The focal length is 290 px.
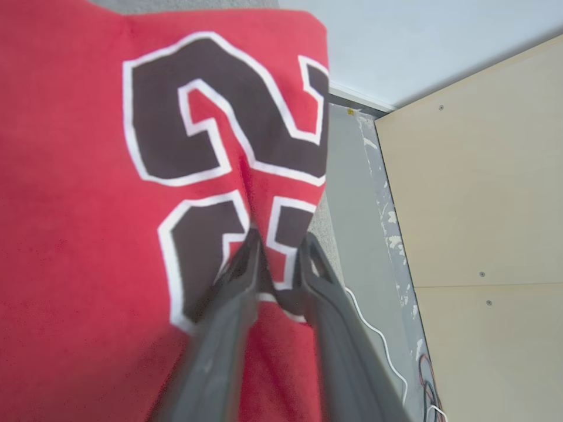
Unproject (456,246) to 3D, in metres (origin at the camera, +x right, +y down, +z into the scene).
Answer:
(0.557, 0.112, 0.881)

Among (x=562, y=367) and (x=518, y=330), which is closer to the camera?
(x=562, y=367)

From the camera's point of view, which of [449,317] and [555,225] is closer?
[555,225]

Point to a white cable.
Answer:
(377,334)

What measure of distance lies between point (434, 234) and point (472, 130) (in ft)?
1.103

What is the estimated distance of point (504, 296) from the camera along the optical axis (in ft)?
2.605

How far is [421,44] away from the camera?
0.657 meters

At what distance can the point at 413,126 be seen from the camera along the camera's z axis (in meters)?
0.961

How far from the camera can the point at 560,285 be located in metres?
0.704

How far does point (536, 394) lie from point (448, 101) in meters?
0.872

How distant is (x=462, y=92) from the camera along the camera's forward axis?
0.853 meters

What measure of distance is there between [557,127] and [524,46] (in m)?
0.242

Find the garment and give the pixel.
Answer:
[31,206]

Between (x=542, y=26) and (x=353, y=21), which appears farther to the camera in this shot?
(x=542, y=26)

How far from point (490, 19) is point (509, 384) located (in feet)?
3.022

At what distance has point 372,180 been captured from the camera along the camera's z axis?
36.64 inches

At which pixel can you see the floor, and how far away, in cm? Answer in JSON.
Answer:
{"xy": [359, 193], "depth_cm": 85.5}

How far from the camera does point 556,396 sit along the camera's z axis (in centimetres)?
64.8

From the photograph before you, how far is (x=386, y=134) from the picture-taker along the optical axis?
3.382 ft

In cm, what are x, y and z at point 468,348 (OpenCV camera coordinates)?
(55.4, 40.7, 78.9)

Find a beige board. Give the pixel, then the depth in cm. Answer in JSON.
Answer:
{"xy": [529, 206], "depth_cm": 74.9}
